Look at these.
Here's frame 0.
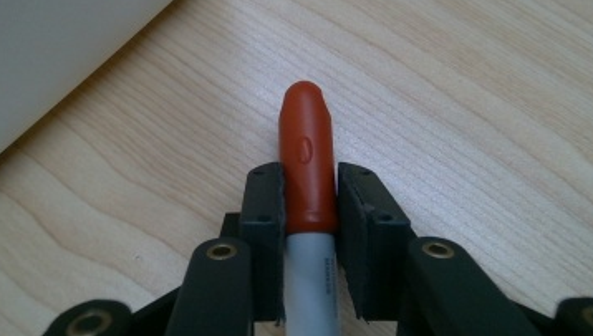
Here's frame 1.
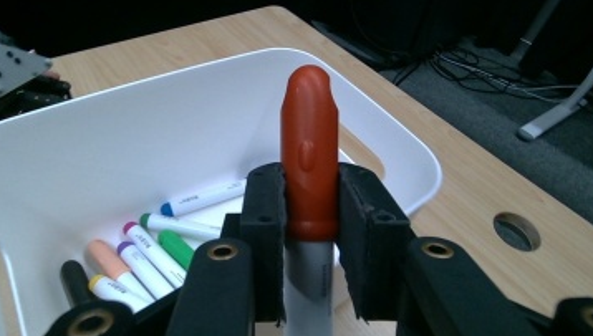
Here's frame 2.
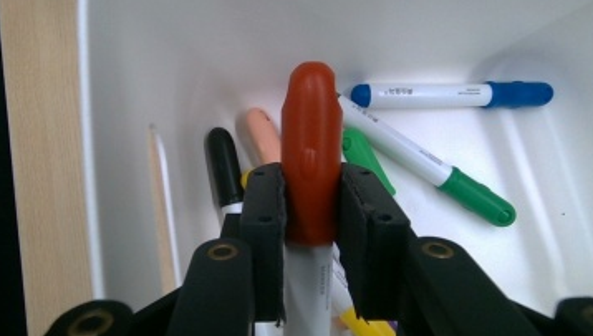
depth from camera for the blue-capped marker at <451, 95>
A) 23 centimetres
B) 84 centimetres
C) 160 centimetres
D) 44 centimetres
A
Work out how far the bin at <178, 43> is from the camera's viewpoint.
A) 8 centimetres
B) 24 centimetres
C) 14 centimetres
C
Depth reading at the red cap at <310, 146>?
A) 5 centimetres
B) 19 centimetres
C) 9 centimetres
C
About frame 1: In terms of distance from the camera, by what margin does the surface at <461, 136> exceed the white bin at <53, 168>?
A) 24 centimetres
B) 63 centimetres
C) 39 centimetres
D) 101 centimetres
A
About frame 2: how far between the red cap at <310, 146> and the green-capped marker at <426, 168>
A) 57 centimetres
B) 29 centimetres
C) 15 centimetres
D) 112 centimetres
C
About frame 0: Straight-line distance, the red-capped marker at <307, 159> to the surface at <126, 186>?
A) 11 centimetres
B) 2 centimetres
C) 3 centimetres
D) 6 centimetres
D
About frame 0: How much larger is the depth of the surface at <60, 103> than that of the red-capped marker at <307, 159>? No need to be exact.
3 centimetres
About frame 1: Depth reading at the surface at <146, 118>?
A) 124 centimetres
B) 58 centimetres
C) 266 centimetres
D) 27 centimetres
D
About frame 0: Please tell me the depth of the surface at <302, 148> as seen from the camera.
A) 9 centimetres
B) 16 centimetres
A
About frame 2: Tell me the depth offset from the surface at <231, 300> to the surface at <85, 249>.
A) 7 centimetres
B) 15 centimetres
B
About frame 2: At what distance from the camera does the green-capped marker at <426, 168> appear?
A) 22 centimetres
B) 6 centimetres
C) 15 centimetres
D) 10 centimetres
A
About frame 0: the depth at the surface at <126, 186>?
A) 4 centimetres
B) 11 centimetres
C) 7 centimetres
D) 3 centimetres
B
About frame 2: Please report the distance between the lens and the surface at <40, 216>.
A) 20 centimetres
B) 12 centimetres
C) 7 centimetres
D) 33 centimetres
A
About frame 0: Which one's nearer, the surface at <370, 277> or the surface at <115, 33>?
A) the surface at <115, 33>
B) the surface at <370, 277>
B
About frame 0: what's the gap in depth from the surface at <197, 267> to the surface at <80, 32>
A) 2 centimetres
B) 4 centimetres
B
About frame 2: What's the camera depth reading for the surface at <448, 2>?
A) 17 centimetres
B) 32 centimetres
A
